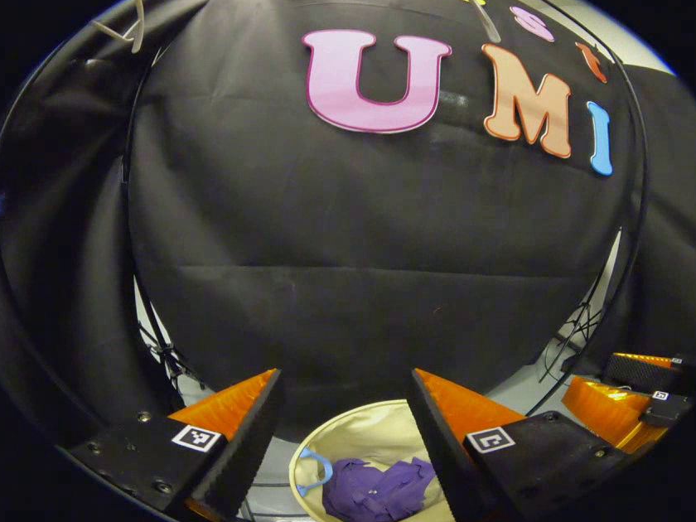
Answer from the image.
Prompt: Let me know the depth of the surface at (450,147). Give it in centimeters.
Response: 43.4 centimeters

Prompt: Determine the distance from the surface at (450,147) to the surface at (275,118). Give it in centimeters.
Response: 32.6 centimeters

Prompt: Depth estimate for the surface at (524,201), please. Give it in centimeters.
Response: 48.3 centimeters

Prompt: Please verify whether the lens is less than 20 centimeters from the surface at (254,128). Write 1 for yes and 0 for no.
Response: 0

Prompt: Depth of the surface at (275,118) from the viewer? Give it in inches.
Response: 15.1 inches

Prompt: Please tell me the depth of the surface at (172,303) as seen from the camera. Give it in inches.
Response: 17.0 inches

